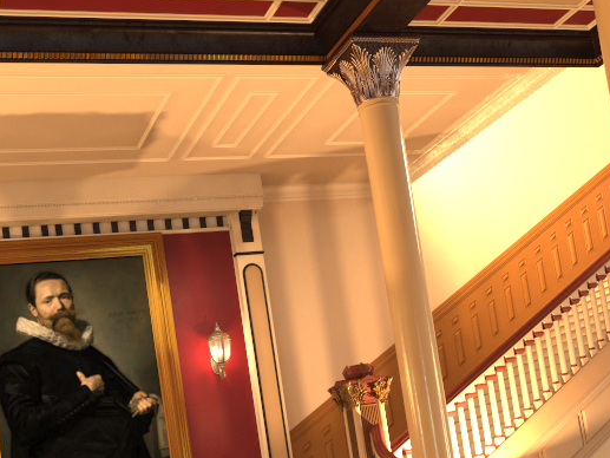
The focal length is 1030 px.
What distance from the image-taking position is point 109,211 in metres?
12.7

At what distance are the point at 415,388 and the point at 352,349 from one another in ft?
18.2

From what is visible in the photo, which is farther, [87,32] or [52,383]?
[52,383]

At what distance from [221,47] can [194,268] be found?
183 inches

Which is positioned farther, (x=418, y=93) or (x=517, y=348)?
(x=418, y=93)

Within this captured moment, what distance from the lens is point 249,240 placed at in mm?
13527

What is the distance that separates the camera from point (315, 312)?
45.8ft

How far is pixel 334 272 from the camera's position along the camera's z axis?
14215mm

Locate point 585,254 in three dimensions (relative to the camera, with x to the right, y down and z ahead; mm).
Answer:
(4304, 393, 15778)

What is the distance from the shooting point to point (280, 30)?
9.30 meters

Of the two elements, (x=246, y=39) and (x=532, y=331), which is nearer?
(x=246, y=39)

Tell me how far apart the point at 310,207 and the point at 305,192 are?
209 millimetres

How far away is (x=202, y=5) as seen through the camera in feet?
28.8

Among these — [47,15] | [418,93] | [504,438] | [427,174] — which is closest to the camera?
[47,15]

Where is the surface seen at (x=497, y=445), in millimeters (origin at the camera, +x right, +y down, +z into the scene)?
(1964, 2157, 10070)

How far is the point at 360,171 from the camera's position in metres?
14.2

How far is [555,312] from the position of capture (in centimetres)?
1069

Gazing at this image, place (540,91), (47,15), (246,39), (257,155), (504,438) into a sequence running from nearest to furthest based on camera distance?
1. (47,15)
2. (246,39)
3. (504,438)
4. (257,155)
5. (540,91)

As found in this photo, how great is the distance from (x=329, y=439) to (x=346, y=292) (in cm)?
207

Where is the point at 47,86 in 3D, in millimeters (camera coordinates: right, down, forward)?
(-2430, -1299, 10059)

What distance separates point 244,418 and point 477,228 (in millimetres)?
4669

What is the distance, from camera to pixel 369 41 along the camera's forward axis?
355 inches

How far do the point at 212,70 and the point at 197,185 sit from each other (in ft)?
10.1
